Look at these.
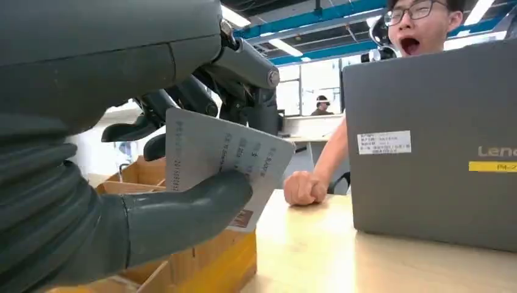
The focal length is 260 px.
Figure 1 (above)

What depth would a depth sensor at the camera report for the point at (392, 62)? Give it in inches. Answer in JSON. {"value_in": 12.9}
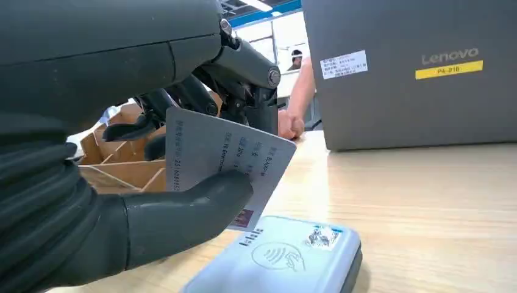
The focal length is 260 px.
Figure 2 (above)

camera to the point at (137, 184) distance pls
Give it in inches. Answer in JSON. {"value_in": 10.9}
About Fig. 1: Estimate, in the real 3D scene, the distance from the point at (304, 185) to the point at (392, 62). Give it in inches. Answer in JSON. {"value_in": 12.1}
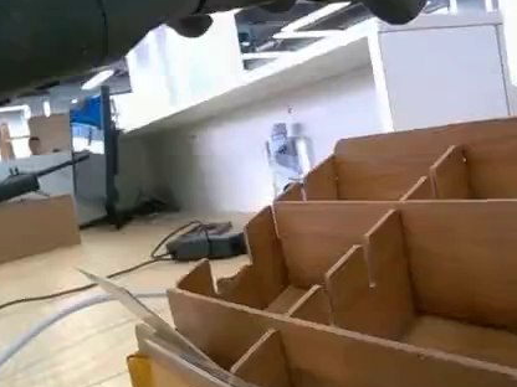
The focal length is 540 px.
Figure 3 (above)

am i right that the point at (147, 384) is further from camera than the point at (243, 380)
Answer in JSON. {"value": true}
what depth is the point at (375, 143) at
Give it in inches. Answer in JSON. {"value_in": 12.2}
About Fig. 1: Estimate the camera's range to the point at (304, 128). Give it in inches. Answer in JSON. {"value_in": 114.7}
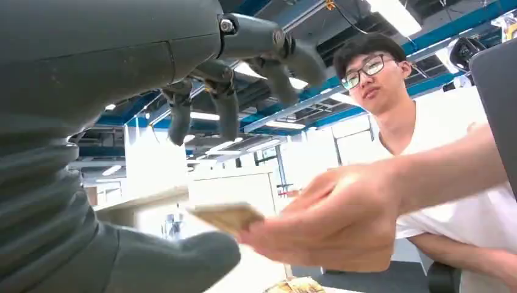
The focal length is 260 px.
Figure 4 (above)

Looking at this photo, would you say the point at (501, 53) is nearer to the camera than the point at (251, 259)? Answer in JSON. {"value": true}
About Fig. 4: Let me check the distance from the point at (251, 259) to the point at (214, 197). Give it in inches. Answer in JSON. {"value_in": 5.7}
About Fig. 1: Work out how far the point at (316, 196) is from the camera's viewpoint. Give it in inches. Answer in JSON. {"value_in": 22.5}
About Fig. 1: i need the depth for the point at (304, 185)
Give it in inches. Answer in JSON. {"value_in": 22.1}
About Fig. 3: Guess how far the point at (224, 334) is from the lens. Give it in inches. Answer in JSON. {"value_in": 9.3}
